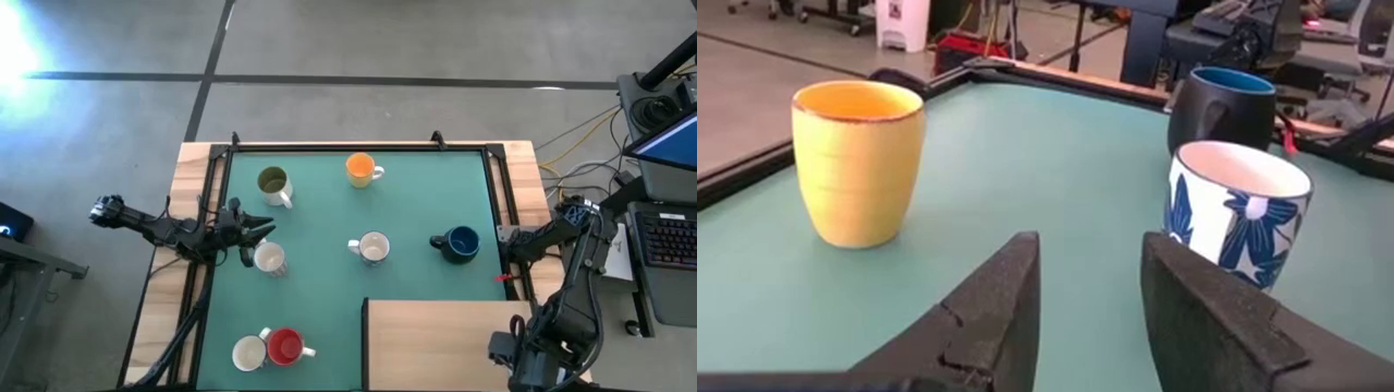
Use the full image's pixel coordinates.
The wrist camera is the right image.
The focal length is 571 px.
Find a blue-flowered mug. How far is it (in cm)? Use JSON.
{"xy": [1238, 207], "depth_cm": 31.1}
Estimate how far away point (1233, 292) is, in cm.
7.8
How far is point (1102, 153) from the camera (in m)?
0.626
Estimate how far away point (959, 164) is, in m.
0.557
